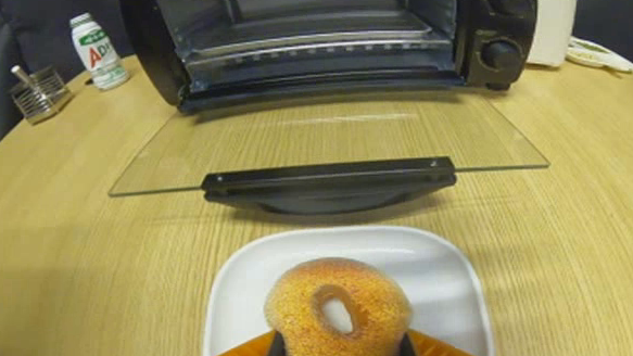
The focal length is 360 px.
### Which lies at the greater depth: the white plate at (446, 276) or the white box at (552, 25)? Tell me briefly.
Looks like the white box.

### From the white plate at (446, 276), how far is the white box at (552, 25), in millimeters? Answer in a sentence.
That's roughly 402 millimeters.

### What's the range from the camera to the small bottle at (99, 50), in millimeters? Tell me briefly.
About 509 millimeters from the camera.

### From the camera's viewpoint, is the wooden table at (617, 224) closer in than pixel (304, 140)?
yes

